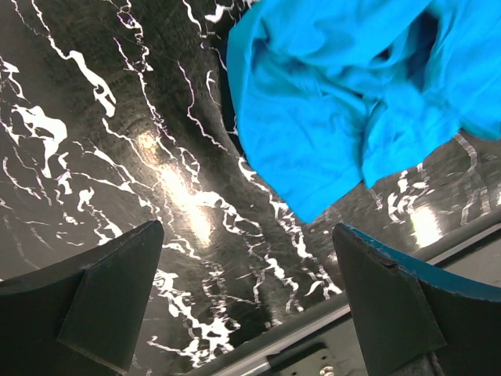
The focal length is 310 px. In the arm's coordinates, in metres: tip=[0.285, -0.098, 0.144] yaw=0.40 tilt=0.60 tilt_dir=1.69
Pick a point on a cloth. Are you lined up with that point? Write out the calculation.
Cloth: at (348, 90)
Spot straight below the gripper: (221, 169)
Gap right in the image ≈ 0.106 m
Gap up in the image ≈ 0.070 m
Image right, in the arm's axes = (cos(yaw), sin(yaw)) = (cos(0.40), sin(0.40)) = (0.921, 0.389)
Image up, in the arm's axes = (-sin(yaw), cos(yaw)) = (-0.389, 0.921)
Move = gap right * image right + gap up * image up = 0.106 * (0.921, 0.389) + 0.070 * (-0.389, 0.921) = (0.070, 0.106) m
Target = tip + move = (0.285, -0.098) + (0.070, 0.106) = (0.355, 0.008) m
Length of the move = sqrt(0.070^2 + 0.106^2) = 0.127 m
Lined up (within 0.02 m)? 0.127 >= 0.02, so no
